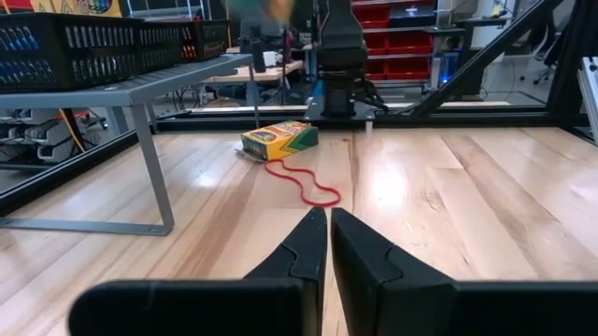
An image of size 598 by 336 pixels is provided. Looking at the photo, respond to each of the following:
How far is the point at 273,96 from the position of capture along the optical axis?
2.407 m

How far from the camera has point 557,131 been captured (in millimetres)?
473

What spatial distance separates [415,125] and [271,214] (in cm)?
33.8

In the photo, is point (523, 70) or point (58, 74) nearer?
point (58, 74)

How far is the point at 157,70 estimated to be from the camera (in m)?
0.358

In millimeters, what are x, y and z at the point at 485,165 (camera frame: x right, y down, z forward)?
(233, -6, 381)

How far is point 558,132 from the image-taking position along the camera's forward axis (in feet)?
1.551

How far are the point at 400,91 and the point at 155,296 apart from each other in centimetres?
388.7

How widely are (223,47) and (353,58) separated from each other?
0.214 meters

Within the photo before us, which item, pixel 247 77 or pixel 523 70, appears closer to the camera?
pixel 247 77

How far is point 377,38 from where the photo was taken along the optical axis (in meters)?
3.507

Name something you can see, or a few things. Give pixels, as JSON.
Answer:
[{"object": "red rubber band", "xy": [304, 182]}]

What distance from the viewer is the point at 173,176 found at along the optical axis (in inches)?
16.09

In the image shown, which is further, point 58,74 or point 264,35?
point 264,35

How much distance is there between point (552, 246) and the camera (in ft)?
0.801

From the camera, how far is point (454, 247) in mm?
250

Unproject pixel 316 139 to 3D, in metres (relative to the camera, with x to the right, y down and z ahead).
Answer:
(0.023, -0.049, 0.479)

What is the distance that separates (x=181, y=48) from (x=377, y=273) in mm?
437
